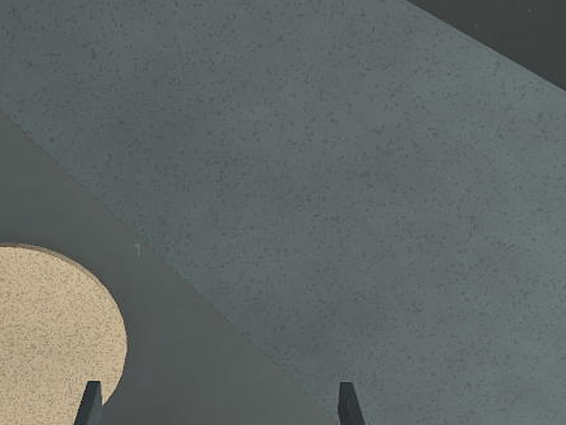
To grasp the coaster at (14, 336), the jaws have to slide left.
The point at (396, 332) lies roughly 10.2 cm from the fingertips.
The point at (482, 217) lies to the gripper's right.
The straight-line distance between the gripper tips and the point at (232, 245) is 7.1 cm.
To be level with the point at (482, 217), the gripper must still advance 7.1 cm.
